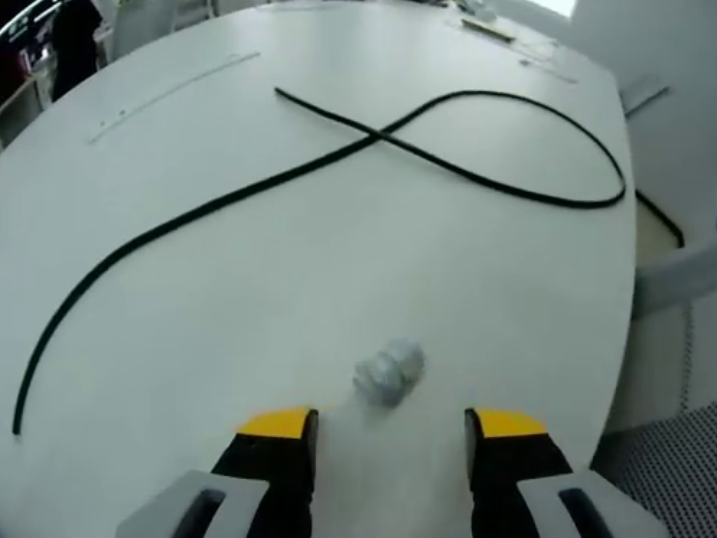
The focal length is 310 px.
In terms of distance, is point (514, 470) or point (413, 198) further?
point (413, 198)

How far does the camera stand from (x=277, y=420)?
94mm

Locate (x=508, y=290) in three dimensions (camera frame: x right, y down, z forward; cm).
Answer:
(9.3, 1.3, 17.3)

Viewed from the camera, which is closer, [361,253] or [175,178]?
[361,253]

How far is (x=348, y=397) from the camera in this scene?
0.14 m

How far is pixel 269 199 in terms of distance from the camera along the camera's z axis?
0.668 ft

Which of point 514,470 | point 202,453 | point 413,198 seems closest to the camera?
point 514,470

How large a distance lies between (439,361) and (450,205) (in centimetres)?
11.5

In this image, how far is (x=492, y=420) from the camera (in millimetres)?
87

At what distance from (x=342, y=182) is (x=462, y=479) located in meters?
0.20

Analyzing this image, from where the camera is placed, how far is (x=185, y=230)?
18.7 cm

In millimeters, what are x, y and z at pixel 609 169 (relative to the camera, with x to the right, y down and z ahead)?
(318, -132, 279)

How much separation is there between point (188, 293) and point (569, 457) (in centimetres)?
24.0

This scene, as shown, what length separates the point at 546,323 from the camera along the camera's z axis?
0.16 meters

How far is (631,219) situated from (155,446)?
0.44m

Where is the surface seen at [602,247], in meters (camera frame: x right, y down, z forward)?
(0.208, -0.020, 0.201)

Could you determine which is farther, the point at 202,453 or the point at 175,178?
the point at 175,178

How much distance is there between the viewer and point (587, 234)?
0.681 feet

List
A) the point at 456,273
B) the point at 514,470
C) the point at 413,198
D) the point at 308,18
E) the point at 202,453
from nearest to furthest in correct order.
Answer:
the point at 514,470 < the point at 202,453 < the point at 456,273 < the point at 413,198 < the point at 308,18

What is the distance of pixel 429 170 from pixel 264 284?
15.3cm

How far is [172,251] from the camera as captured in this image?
0.18 meters

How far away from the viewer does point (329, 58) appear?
0.37 metres

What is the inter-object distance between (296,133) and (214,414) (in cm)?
22.7
